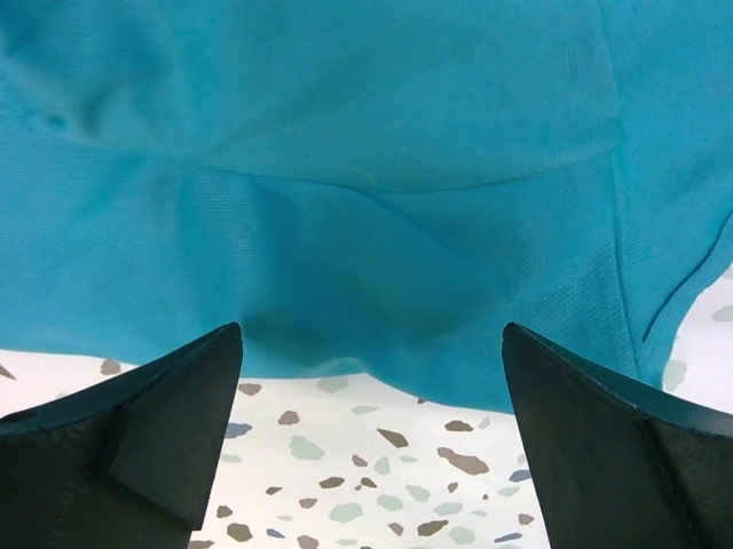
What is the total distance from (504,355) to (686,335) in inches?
3.49

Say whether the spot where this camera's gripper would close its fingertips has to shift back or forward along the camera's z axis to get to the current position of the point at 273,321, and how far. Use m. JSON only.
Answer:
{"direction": "forward", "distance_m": 0.021}

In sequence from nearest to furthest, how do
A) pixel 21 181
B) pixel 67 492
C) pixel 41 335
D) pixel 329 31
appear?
pixel 67 492
pixel 329 31
pixel 21 181
pixel 41 335

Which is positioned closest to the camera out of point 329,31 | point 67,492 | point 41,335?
point 67,492

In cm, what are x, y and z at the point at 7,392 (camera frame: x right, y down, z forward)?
(-16.8, 5.1, 20.3)

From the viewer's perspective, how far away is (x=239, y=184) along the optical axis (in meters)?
0.146

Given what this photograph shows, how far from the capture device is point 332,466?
22.6 cm

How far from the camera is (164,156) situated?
0.143 m

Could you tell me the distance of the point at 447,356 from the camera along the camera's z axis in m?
0.184

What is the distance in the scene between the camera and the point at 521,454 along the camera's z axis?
0.220 metres

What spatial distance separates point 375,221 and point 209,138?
5.9cm

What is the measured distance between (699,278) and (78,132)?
0.217 m

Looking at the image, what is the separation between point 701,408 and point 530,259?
8.9 cm

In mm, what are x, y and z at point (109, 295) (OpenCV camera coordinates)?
(-99, 5, 167)

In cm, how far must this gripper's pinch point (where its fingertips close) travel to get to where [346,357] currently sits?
3.3

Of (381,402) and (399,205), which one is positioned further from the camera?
(381,402)

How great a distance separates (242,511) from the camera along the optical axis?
248mm

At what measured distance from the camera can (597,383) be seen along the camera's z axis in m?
0.092

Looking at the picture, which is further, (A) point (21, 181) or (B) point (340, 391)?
(B) point (340, 391)

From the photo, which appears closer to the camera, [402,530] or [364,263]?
[364,263]

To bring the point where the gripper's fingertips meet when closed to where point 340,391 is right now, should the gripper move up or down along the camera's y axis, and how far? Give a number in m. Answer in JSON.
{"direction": "down", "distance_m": 0.031}

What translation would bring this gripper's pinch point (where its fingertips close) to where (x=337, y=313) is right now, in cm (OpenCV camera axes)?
(-1.3, -0.6, 2.2)

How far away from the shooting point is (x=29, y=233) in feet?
0.515

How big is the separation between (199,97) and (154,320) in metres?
0.087

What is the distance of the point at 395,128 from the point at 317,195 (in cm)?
3.2

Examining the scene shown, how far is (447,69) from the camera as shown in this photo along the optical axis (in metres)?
0.130

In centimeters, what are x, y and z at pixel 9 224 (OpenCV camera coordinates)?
(-12.8, -2.0, 15.5)
